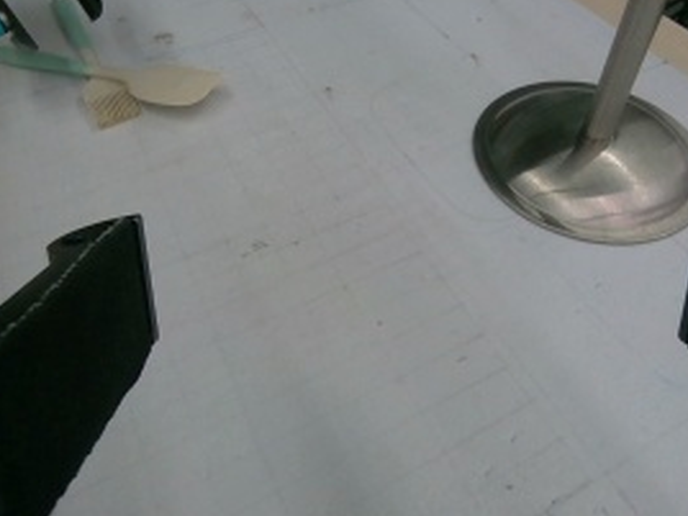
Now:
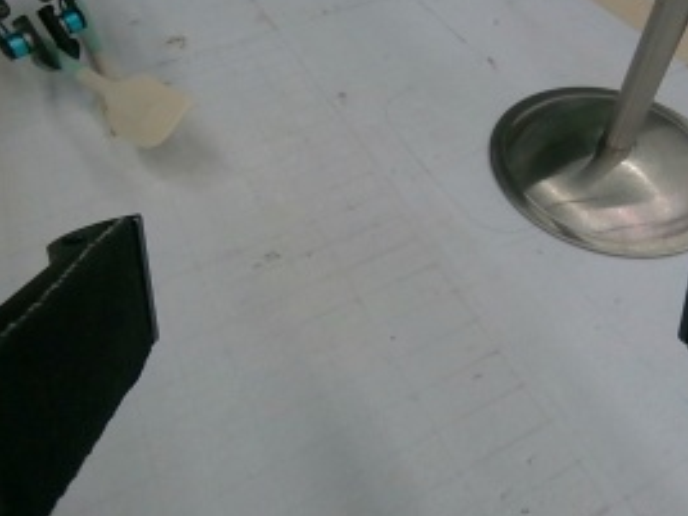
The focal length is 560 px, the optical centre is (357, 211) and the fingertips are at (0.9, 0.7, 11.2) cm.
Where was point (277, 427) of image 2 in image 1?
[265, 410]
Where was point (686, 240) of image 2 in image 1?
[664, 227]
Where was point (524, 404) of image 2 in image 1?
[508, 385]
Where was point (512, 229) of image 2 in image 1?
[495, 218]
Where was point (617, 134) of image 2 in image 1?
[596, 125]
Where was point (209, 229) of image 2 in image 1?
[197, 220]
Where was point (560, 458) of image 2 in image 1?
[543, 436]
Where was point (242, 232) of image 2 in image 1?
[230, 222]
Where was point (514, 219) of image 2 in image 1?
[498, 208]
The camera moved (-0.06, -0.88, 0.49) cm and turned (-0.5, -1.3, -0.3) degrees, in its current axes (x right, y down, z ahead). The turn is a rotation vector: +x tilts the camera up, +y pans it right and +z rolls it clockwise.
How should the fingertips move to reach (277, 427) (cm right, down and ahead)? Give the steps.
In image 1: (265, 410)
Lens distortion: small
Without the rotation = (265, 410) rotated by (0.5, 1.3, 0.3) degrees = (277, 403)
Shift in y = 403 − 427 = -24 px
Pixels from centre = 403 − 211 = 192 px
Depth = (focal length × move down − pixels from centre × move ahead) / shift = (560 × (-0.88) − 192 × 0.49) / (-24) = (-492.8 − 94.08) / (-24) = -586.88 / (-24) = 24.5 cm
Right of the camera = (x − centre x) × depth / focal length = (277 − 357) × 24.5 / 560 = -3.5 cm
Down from the camera = (y − centre y) × depth / focal length = (427 − 211) × 24.5 / 560 = 9.4 cm
From the fingertips = (right, down, depth) − fingertips = (-3.5, 9.4, 24.5) − (0.9, 0.7, 11.2) = (-4.4, 8.7, 13.3) cm
Is that point where the fingertips would close? no
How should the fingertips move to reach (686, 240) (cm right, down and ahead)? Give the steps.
In image 1: (664, 227)
Lens distortion: small
Without the rotation = (664, 227) rotated by (0.5, 1.3, 0.3) degrees = (681, 224)
Shift in y = 224 − 240 = -16 px
Pixels from centre = 224 − 211 = 13 px
Depth = (focal length × move down − pixels from centre × move ahead) / shift = (560 × (-0.88) − 13 × 0.49) / (-16) = (-492.8 − 6.37) / (-16) = -499.17 / (-16) = 31.2 cm
Right of the camera ≈ 18.5 cm
Down from the camera ≈ 1.6 cm
From the fingertips = (right, down, depth) − fingertips = (18.5, 1.6, 31.2) − (0.9, 0.7, 11.2) = (17.6, 0.9, 20.0) cm
Is that point where the fingertips would close? no
